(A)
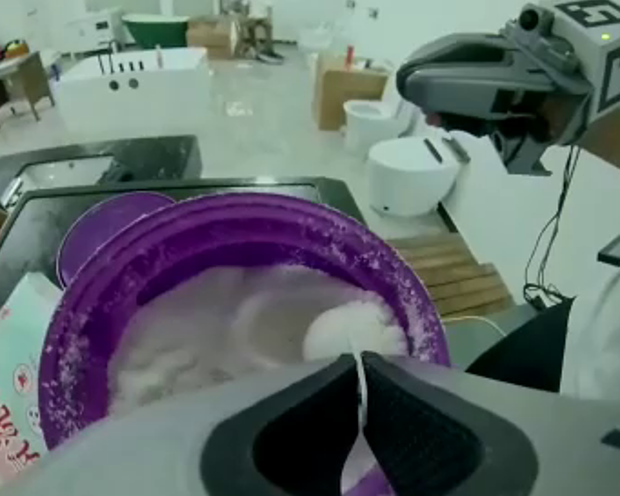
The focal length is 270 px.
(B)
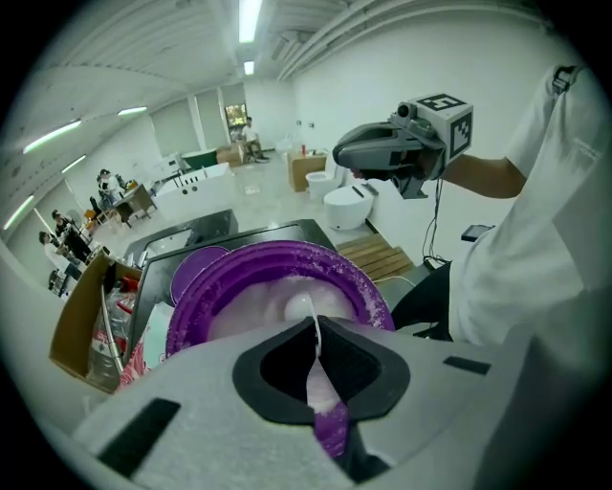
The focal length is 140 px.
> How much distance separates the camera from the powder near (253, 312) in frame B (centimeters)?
14
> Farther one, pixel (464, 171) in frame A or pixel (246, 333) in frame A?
pixel (464, 171) in frame A
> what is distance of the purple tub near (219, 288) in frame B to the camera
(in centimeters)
13
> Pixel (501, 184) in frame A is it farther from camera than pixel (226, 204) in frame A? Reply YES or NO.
YES
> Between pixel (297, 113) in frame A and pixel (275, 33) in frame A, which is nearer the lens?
pixel (297, 113) in frame A
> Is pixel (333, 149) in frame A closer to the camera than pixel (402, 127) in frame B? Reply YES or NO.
NO
